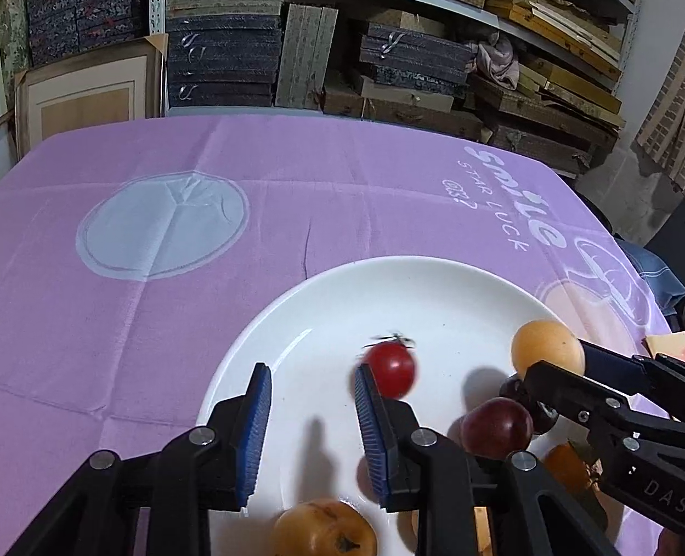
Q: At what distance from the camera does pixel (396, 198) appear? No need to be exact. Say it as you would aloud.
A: thirty-five centimetres
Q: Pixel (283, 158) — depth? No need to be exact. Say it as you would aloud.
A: thirty-seven centimetres
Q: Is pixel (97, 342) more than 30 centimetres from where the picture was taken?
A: no
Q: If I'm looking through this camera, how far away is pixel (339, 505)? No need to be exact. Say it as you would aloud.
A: eleven centimetres
